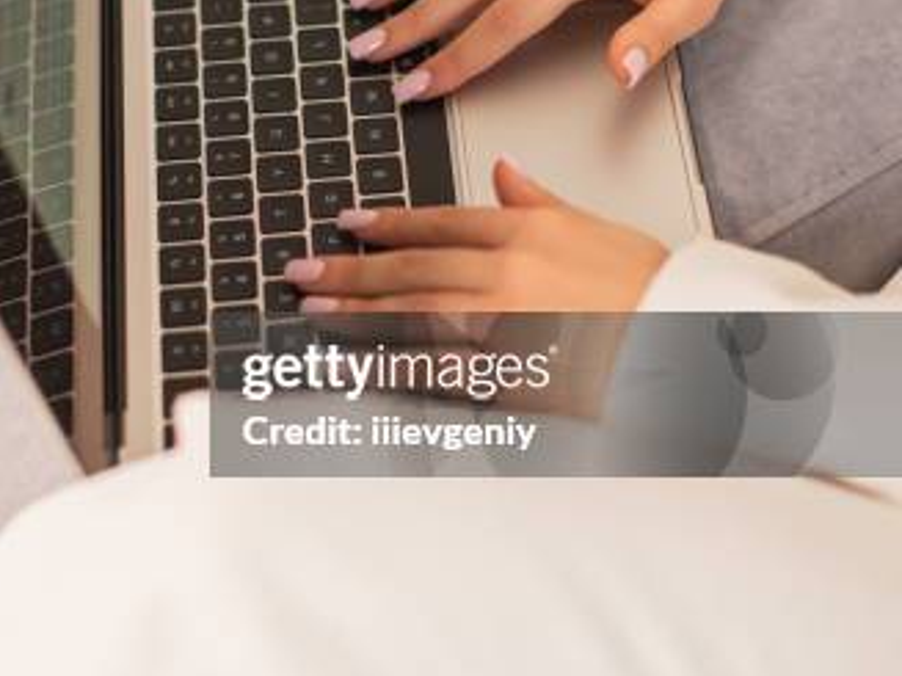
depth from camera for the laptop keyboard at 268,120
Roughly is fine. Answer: It's roughly 1.13 m from the lens.
